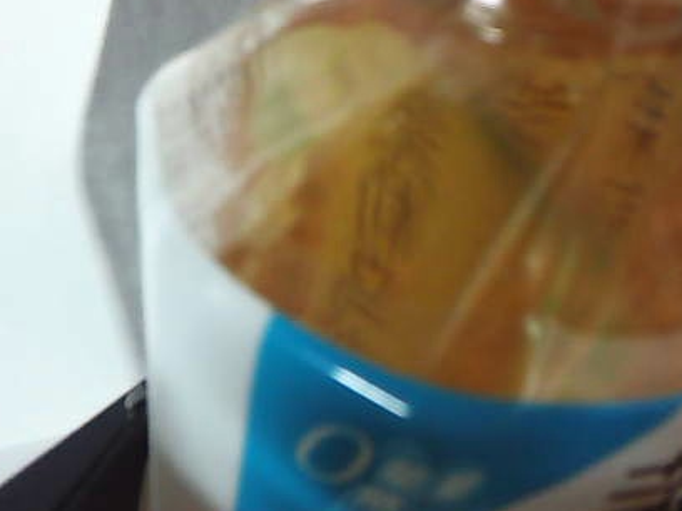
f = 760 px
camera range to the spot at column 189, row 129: 32 cm
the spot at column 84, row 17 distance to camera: 66 cm
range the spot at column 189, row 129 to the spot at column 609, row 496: 26 cm
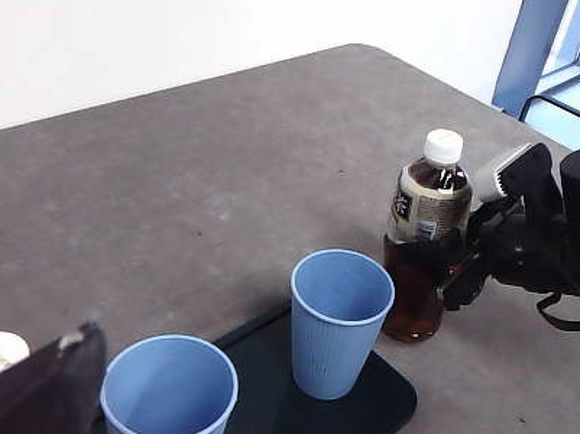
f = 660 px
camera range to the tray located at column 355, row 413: 56 cm
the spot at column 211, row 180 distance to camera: 82 cm
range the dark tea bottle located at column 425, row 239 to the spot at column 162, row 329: 25 cm
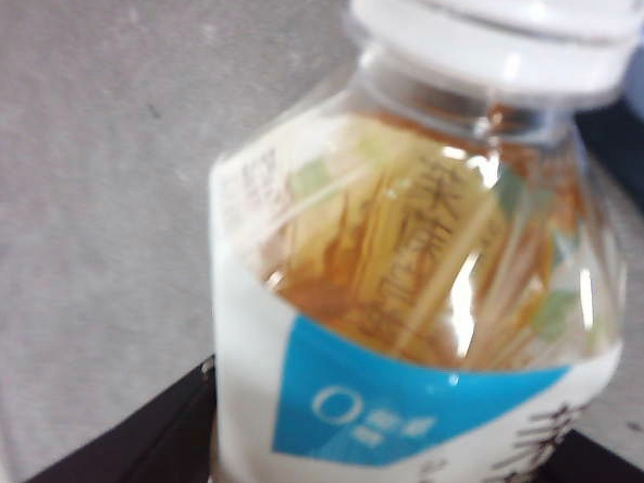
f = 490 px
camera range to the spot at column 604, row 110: 25 cm
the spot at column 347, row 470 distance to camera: 6 cm
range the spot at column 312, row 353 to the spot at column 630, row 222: 23 cm
